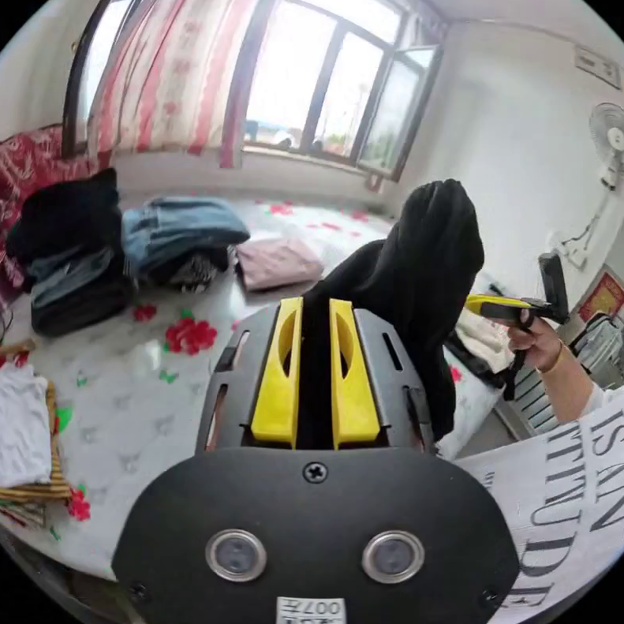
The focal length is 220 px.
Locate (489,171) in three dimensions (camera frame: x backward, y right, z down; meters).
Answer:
(-1.747, 2.070, -1.624)

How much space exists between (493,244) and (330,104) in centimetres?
280.7

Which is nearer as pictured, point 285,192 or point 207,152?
point 207,152

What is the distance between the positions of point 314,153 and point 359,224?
1270 mm

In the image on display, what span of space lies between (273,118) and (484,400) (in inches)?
132.48

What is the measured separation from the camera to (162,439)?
1.612 feet

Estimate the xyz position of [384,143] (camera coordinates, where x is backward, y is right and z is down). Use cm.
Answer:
(-249.3, 101.5, -237.6)

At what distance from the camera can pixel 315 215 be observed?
226.1 centimetres

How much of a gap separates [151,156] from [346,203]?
253.0cm

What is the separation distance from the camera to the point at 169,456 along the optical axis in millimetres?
462

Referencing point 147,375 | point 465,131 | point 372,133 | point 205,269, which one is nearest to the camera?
point 147,375

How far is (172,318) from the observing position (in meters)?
0.823

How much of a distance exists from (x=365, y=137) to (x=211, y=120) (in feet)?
7.008

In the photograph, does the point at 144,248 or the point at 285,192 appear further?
the point at 285,192

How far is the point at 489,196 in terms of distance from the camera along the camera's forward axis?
6.151ft

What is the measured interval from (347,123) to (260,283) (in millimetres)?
3040

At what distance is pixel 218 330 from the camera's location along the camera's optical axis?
2.780ft

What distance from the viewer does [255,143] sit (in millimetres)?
2182

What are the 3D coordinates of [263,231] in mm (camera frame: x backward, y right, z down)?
(-1651, -382, -628)

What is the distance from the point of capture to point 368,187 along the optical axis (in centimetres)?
289.5

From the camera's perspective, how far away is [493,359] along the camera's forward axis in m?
0.976

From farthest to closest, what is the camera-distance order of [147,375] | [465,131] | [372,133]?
[372,133] > [465,131] > [147,375]

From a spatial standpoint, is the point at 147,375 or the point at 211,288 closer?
the point at 147,375
